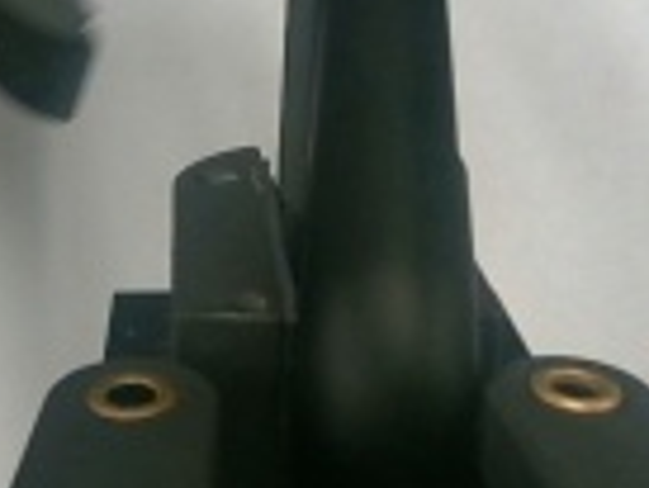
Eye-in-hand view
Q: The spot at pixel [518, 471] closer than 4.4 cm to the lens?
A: no
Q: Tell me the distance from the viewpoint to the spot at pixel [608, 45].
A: 30.7 cm
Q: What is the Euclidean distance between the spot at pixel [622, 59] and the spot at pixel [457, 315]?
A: 24.1 cm
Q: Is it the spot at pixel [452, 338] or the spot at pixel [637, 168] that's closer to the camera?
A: the spot at pixel [452, 338]
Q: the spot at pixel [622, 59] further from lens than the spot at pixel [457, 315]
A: yes
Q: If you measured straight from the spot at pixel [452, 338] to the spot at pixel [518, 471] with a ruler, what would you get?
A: 1.2 cm
